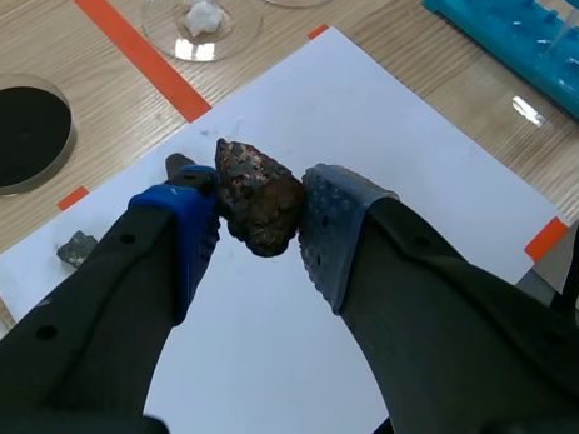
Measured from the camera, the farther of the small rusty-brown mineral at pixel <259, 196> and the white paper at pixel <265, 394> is the white paper.
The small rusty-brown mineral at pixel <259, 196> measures 1.1in across.
